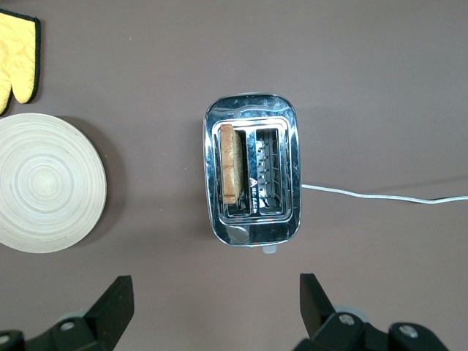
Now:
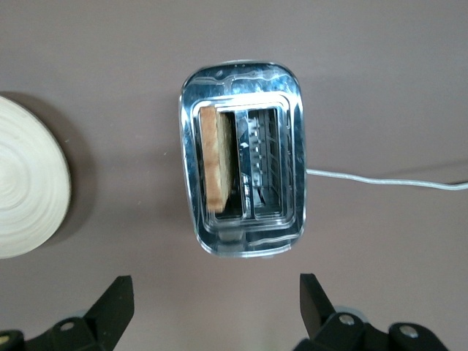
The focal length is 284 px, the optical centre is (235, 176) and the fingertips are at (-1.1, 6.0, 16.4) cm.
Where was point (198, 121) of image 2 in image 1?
[218, 136]
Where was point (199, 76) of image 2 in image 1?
[220, 103]
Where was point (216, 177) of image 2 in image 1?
[231, 176]
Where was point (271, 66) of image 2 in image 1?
[274, 97]
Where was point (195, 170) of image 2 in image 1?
[214, 174]
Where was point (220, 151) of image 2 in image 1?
[234, 159]
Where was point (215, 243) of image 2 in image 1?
[227, 234]
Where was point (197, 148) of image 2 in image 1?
[216, 157]
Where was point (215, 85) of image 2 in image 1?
[231, 110]
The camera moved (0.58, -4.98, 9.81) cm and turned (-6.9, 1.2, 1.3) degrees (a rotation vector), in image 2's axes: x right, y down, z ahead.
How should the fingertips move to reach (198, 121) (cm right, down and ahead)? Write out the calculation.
Match in image 1: (218, 136)
Lens distortion: small
Without the rotation = (218, 136) rotated by (6.9, -1.2, -1.3) degrees = (210, 101)
Shift in y = 101 − 121 = -20 px
Pixels from centre = 101 − 176 = -75 px
Depth = (focal length × move down − pixels from centre × move ahead) ÷ shift = (284 × (-4.98) − (-75) × 9.81) ÷ (-20) = (-1414.32 − (-735.75)) ÷ (-20) = -678.57 ÷ (-20) = 33.9 cm
Right of the camera = (x − centre x) × depth ÷ focal length = (198 − 235) × 33.9 ÷ 284 = -4.4 cm
Down from the camera = (y − centre y) × depth ÷ focal length = (121 − 176) × 33.9 ÷ 284 = -6.6 cm
Offset = (right, down, depth) − fingertips = (-4.4, -6.6, 33.9) − (-1.1, 6.0, 16.4) = (-3.3, -12.6, 17.5) cm
Is that point where the fingertips would close? no
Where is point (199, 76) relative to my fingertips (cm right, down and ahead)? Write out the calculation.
Match in image 1: (220, 103)
Lens distortion: small
Without the rotation = (220, 103) rotated by (6.9, -1.2, -1.3) degrees = (211, 66)
Shift in x = 211 − 199 = 12 px
Pixels from centre = 211 − 235 = -24 px
Depth = (focal length × move right − pixels from centre × move ahead) ÷ shift = (284 × 0.58 − (-24) × 9.81) ÷ 12 = (164.72 − (-235.44)) ÷ 12 = 400.16 ÷ 12 = 33.3 cm
Right of the camera = (x − centre x) × depth ÷ focal length = (199 − 235) × 33.3 ÷ 284 = -4.2 cm
Down from the camera = (y − centre y) × depth ÷ focal length = (76 − 176) × 33.3 ÷ 284 = -11.7 cm
Offset = (right, down, depth) − fingertips = (-4.2, -11.7, 33.3) − (-1.1, 6.0, 16.4) = (-3.1, -17.7, 16.9) cm
Is that point where the fingertips would close? no
